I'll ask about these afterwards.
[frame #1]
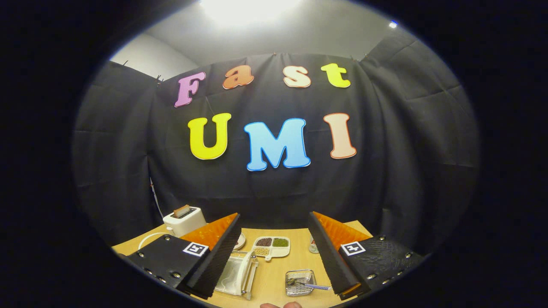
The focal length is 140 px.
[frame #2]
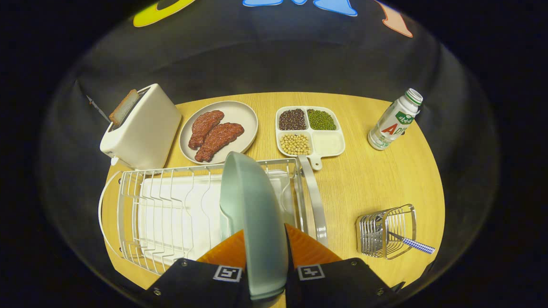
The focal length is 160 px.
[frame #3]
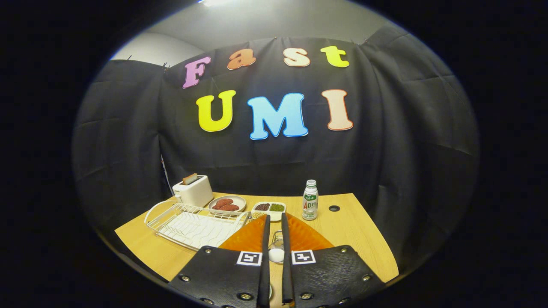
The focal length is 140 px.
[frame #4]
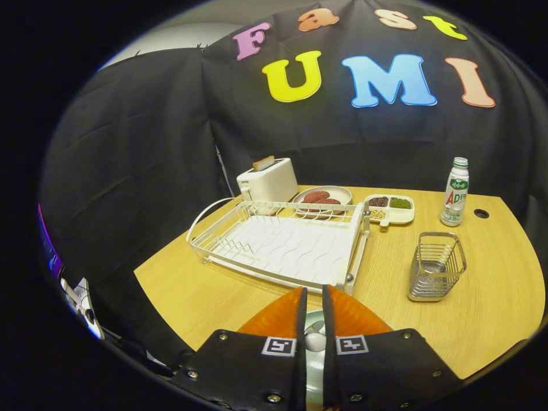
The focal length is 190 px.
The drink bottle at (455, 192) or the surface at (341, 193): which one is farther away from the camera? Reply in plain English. The surface at (341, 193) is further.
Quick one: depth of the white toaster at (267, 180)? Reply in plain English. 59.3 centimeters from the camera.
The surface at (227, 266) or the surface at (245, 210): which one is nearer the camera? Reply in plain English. The surface at (227, 266) is closest.
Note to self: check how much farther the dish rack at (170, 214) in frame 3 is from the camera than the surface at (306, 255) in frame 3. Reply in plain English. 44.5 centimeters farther.
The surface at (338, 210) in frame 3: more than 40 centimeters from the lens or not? yes
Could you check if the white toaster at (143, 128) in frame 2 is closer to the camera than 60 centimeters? yes
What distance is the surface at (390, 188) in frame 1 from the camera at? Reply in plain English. I'd say 62.9 centimeters.
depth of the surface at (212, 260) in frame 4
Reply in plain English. It's 47.3 centimeters away.
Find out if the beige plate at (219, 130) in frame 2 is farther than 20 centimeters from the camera yes
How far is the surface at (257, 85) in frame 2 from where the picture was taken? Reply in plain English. Around 50.3 centimeters.
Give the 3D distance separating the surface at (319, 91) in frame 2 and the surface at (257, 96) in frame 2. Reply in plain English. Roughly 25.2 centimeters.
